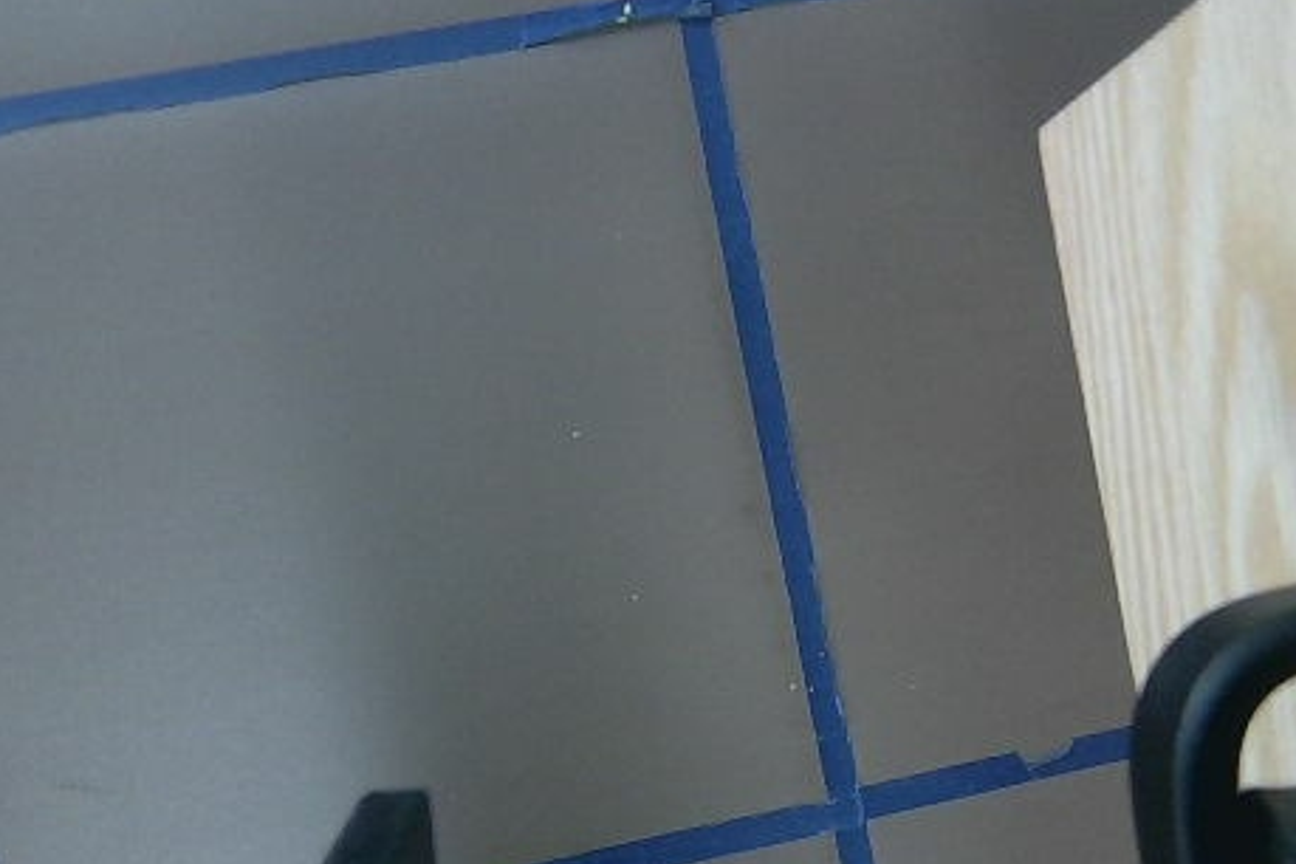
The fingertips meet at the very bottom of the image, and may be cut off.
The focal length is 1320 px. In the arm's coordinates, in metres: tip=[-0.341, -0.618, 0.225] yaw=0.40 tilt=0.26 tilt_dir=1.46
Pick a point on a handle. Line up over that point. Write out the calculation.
Handle: at (1221, 823)
Going straight down, the gripper lands at: (695, 662)
Error right in the image: about 0.037 m
Error up in the image: about 0.004 m
Image right, in the arm's axes = (cos(yaw), sin(yaw)) = (cos(0.40), sin(0.40)) = (0.921, 0.389)
Image up, in the arm's axes = (-sin(yaw), cos(yaw)) = (-0.389, 0.921)
Move = error right * image right + error up * image up = 0.037 * (0.921, 0.389) + 0.004 * (-0.389, 0.921) = (0.033, 0.018) m
Goal = tip + move = (-0.341, -0.618) + (0.033, 0.018) = (-0.308, -0.600) m
Distance to move = sqrt(0.033^2 + 0.018^2) = 0.038 m
Lined up before the move (within 0.02 m)? 0.038 >= 0.02, so no
